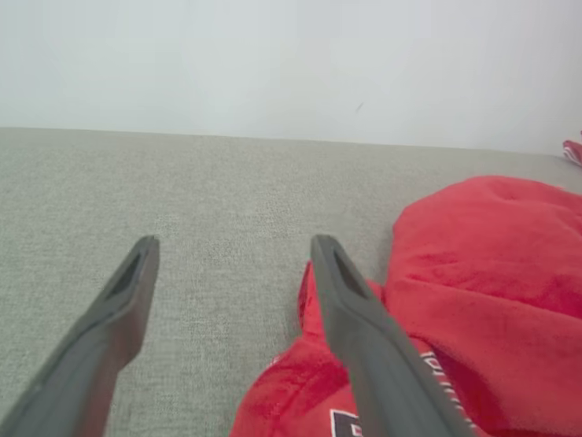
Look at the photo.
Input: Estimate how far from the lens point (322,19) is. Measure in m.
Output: 0.552 metres
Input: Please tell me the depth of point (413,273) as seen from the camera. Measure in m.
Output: 0.209 metres
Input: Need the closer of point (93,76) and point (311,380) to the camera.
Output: point (311,380)
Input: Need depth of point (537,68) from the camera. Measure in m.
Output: 0.667 metres
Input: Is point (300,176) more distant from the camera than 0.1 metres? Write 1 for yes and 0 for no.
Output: 1
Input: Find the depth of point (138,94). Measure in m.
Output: 0.538 metres
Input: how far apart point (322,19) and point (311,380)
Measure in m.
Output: 0.525 metres
